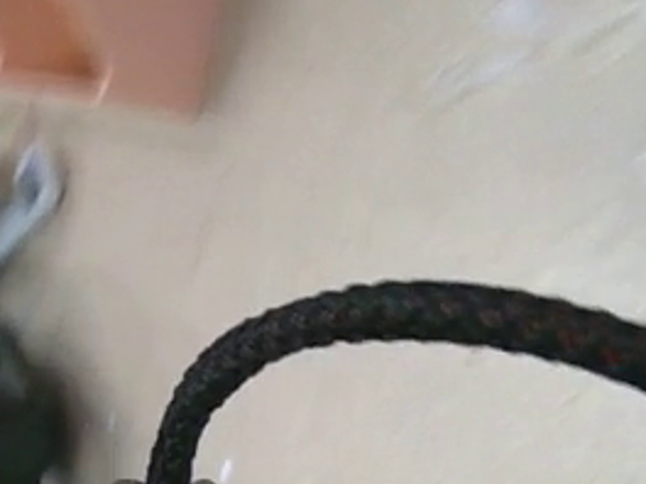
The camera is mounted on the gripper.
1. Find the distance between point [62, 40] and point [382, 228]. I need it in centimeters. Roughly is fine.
19 cm
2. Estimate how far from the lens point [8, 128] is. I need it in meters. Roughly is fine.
0.51 m
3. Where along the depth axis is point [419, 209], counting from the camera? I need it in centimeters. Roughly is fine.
32 cm
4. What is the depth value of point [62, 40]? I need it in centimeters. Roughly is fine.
45 cm
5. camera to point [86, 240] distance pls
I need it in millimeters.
446 mm
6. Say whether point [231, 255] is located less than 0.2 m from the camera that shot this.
no
